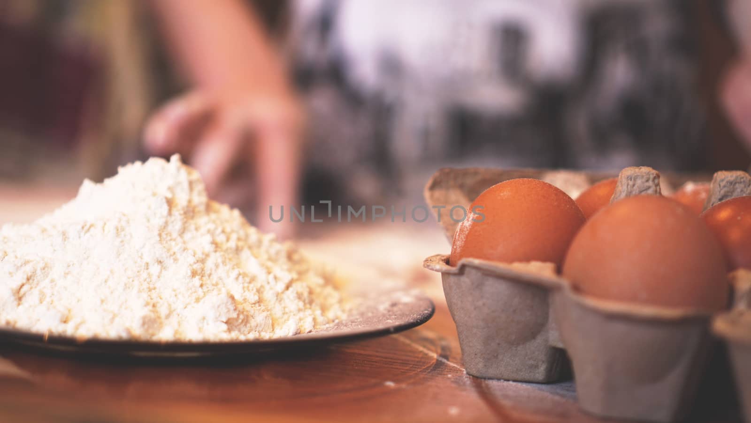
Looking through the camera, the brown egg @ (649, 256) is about 218 mm away.
